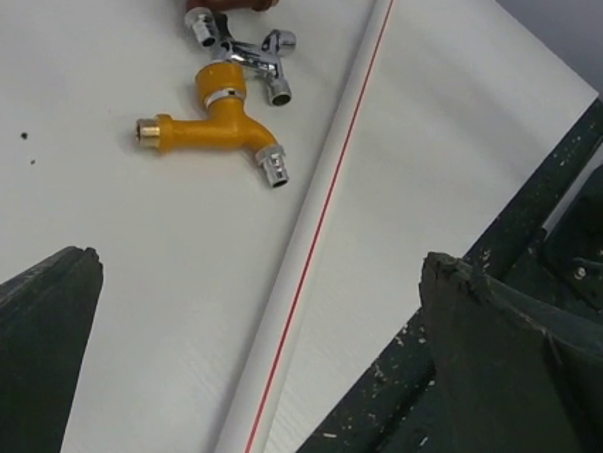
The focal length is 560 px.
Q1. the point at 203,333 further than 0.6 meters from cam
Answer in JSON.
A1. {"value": false}

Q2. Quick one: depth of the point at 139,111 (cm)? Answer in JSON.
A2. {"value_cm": 40.6}

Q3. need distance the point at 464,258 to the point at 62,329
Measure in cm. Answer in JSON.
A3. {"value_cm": 40.4}

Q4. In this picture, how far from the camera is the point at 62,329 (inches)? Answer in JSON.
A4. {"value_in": 4.8}

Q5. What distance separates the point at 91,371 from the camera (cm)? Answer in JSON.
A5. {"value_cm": 30.6}

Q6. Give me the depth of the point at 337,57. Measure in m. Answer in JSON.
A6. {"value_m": 0.538}

